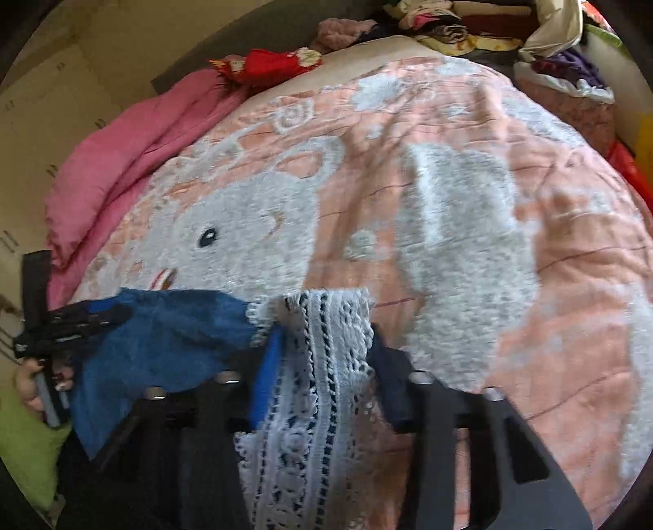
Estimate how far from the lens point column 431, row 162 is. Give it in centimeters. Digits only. 16
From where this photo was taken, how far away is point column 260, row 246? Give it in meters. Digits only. 0.18
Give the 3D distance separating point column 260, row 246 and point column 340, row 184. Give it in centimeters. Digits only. 8
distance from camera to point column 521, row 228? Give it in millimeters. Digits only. 108
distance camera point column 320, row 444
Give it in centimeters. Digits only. 8
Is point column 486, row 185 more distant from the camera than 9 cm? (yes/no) Yes.
